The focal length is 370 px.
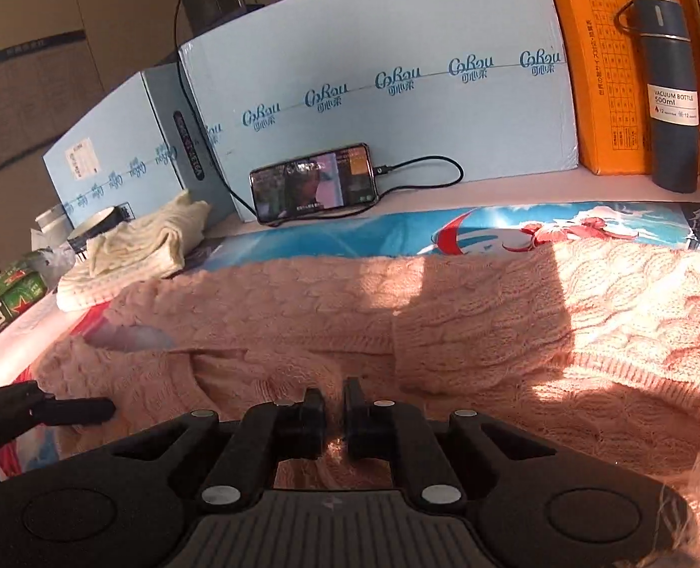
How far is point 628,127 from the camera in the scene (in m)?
0.331

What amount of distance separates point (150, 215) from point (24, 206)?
6.156 ft

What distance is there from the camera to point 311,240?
39.8 cm

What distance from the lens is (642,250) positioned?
0.572 ft

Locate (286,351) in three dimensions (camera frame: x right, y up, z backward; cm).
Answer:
(-3.8, -4.1, -22.1)

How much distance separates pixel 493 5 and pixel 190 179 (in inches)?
19.08

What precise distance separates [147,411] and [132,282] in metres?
0.252

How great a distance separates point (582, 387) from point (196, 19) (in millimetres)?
3813

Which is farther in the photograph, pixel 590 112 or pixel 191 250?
pixel 191 250

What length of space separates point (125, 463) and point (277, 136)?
0.452 meters

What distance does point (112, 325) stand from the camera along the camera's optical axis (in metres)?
0.350

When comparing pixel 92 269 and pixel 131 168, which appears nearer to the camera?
pixel 92 269

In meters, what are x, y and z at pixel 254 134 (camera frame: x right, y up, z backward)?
(-0.121, 0.196, -0.451)

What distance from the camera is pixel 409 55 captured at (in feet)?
1.216

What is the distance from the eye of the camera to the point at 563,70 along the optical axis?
341 mm

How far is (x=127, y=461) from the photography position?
5.9cm

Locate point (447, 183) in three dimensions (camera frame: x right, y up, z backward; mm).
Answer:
(120, 125, -441)

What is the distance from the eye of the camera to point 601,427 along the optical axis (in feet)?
0.416

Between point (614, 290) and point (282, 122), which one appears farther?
point (282, 122)

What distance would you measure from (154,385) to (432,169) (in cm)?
38.1

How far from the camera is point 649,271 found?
16.4 cm

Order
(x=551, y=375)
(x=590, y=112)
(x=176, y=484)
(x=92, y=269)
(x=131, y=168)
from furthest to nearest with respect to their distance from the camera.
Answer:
(x=131, y=168) → (x=92, y=269) → (x=590, y=112) → (x=551, y=375) → (x=176, y=484)

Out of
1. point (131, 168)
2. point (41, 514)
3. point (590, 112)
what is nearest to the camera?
point (41, 514)
